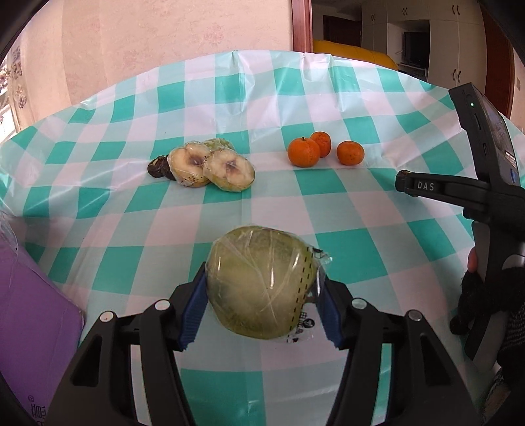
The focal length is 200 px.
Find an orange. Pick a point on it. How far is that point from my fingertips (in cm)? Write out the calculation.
Where the fingertips would meet: pixel (261, 268), depth ≈ 13.1 cm
Orange: pixel (303, 151), depth ≈ 25.0 cm
Forward = object depth - fingertip depth = 25.0 - 13.1 = 11.9 cm
Right of the fingertips ≈ 5.5 cm
Down from the fingertips ≈ -11.8 cm
Distance = sqrt(forward^2 + right^2 + down^2) = sqrt(11.9^2 + 5.5^2 + (-11.8)^2) = 17.6 cm
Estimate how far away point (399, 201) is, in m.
0.214
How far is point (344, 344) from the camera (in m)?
0.062
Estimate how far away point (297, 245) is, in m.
0.098
